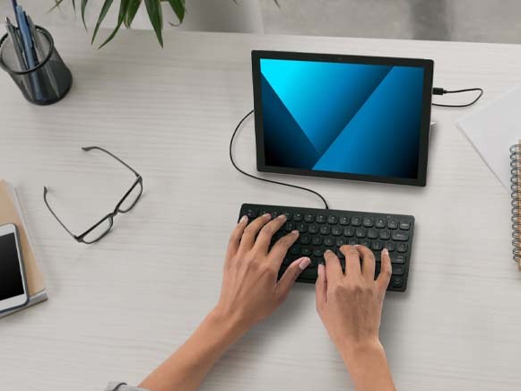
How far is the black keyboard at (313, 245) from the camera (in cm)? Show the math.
Opposite edges: (239, 217), (414, 230)
Real size ≈ 25.2 cm
Size in the image = sqrt((414 - 239)^2 + (230 - 217)^2) = 175 px
Focal length ≈ 740 px
Depth = focal length * real size / size in the image = 740 * 25.2 / 175 = 106.6 cm
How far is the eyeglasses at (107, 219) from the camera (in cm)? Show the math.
Opposite edges: (125, 161), (60, 227)
Real size ≈ 13.9 cm
Size in the image = sqrt((125 - 60)^2 + (227 - 161)^2) = 93 px
Depth = focal length * real size / size in the image = 740 * 13.9 / 93 = 110.6 cm
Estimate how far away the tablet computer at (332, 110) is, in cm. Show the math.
Opposite edges: (254, 118), (430, 118)
Real size ≈ 25.4 cm
Size in the image = 430 - 254 = 176 px
Depth = focal length * real size / size in the image = 740 * 25.4 / 176 = 106.8 cm
